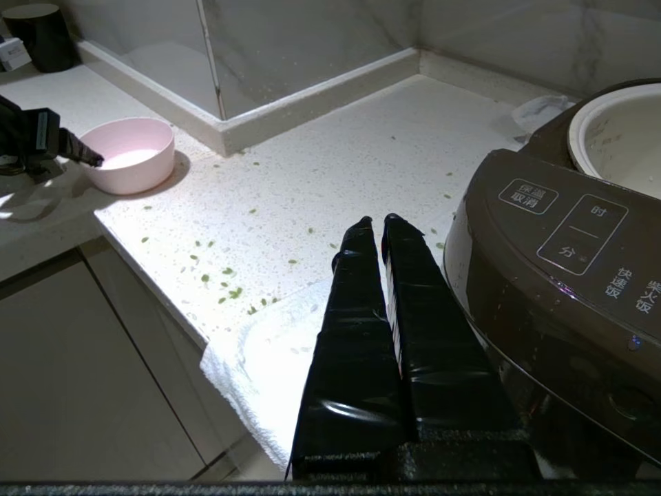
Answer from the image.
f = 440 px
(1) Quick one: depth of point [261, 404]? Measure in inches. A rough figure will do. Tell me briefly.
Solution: Roughly 13 inches.
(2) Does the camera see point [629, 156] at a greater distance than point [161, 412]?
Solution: No.
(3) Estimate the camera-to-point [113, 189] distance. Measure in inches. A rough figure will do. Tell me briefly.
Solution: It's roughly 22 inches from the lens.
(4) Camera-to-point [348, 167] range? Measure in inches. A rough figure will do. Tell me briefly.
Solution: About 23 inches from the camera.
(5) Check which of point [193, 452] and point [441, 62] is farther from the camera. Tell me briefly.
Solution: Point [193, 452].
